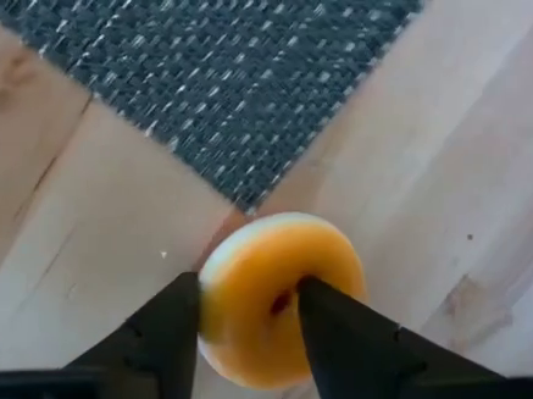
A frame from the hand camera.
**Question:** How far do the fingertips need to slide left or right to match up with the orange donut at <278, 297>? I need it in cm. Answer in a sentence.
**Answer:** The side-to-side move that centers the gripper on the orange donut at <278, 297> is 0.6 centimetres to the right.

